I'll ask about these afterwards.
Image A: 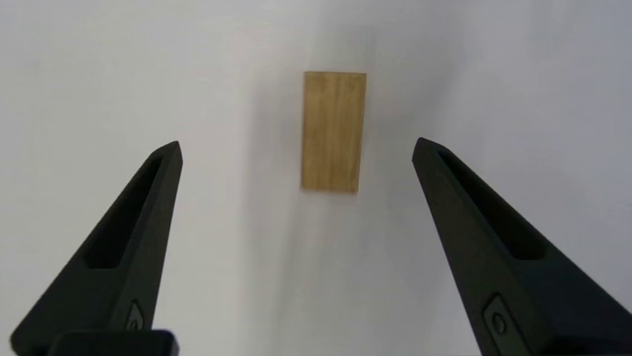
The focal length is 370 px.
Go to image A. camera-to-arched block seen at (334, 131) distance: 6.9 in
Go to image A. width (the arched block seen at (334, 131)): 1.1 in
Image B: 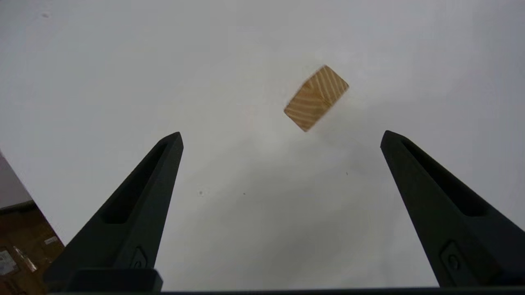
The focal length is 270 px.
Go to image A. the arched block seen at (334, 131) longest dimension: 2.3 in
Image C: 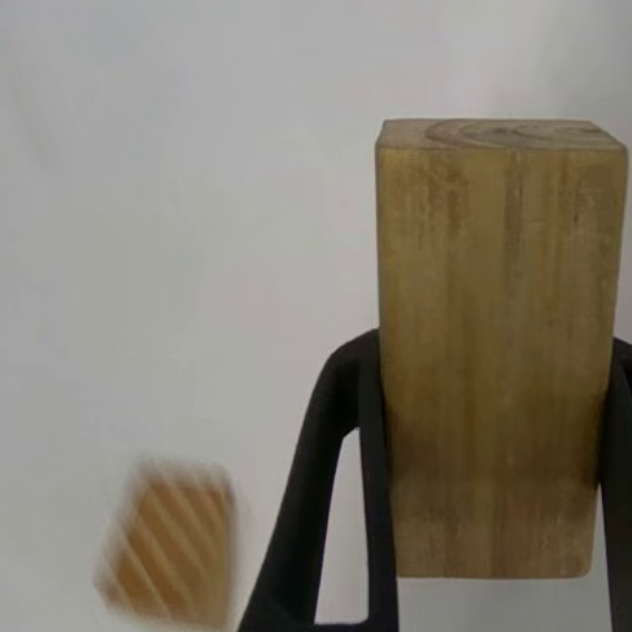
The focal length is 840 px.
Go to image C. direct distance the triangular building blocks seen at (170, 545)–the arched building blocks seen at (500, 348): 5.8 in
